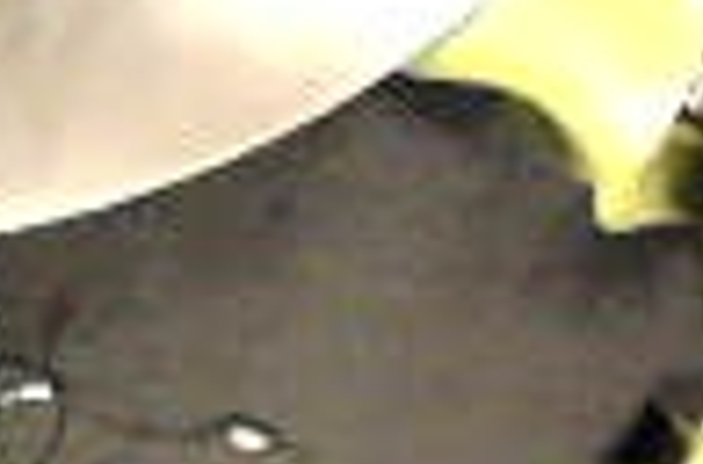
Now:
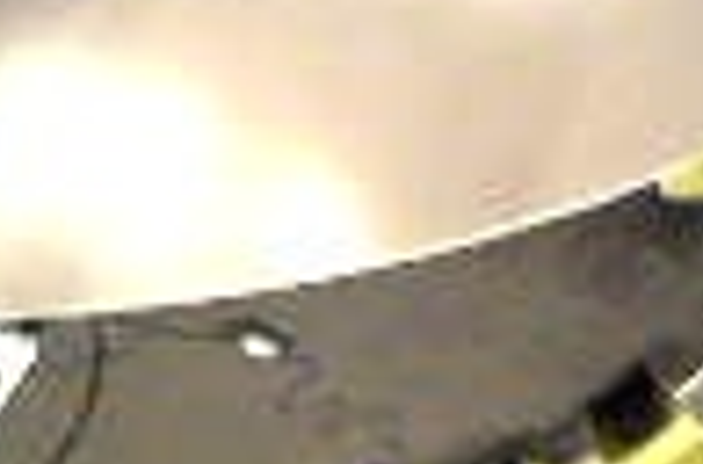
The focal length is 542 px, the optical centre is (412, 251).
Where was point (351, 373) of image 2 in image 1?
[350, 457]
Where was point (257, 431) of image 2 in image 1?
out of view
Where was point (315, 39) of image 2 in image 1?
[27, 100]
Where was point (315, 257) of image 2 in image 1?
[60, 202]
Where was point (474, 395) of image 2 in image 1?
[481, 463]
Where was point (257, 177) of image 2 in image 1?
[21, 163]
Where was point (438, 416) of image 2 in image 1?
out of view
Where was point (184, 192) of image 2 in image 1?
out of view
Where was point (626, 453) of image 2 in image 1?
out of view
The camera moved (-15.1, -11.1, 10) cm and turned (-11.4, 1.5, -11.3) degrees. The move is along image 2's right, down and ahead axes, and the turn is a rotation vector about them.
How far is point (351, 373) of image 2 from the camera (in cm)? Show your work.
Same point in image 1: (350, 457)
Lens distortion: too large to triangulate
Estimated depth ≈ 158.8 cm
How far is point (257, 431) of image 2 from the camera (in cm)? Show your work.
Same point in image 1: out of view, so can't triangulate
Estimated depth ≈ 160.1 cm
